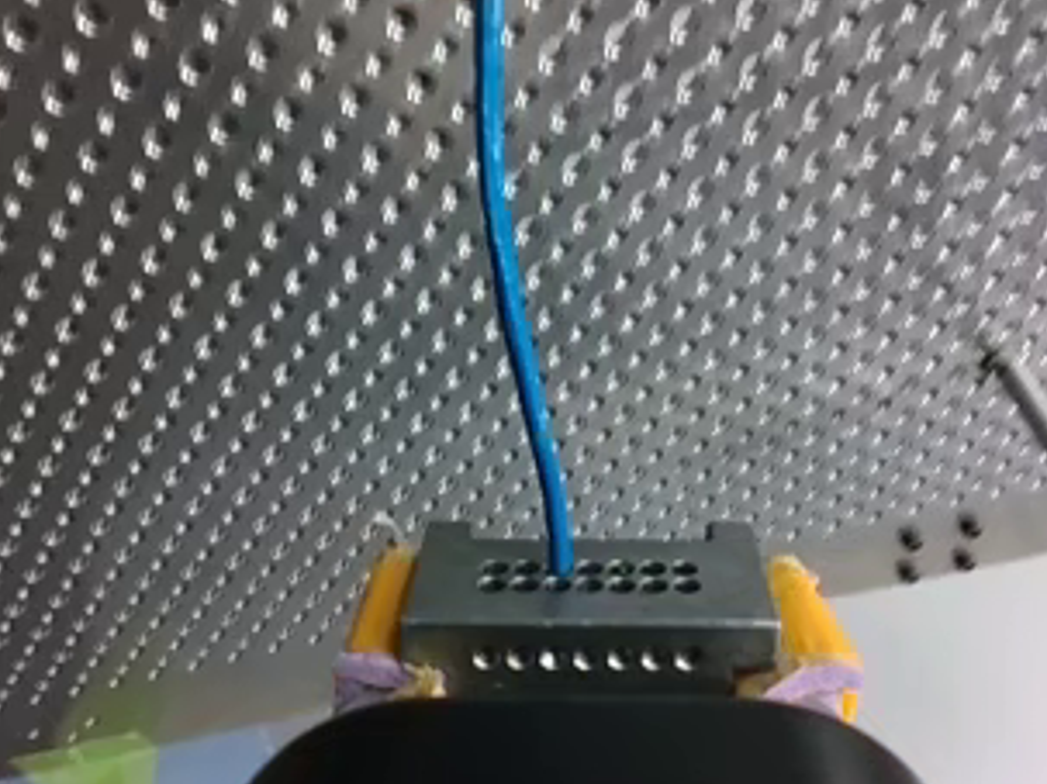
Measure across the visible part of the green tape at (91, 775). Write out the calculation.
Actual span: about 6.1 cm
Edge pixels: (29, 777), (153, 777)
Span in pixels = 153 - 29 = 124 px
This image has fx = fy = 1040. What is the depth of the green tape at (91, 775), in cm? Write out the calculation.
Distance = focal length * actual span / span in pixels = 1040 * 6.1 / 124 = 51.2 cm
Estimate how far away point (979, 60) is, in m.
0.32
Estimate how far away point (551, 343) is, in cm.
38.2
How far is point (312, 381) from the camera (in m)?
0.38
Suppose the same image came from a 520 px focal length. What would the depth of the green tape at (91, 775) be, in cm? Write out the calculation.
Distance = focal length * actual span / span in pixels = 520 * 6.1 / 124 = 25.6 cm
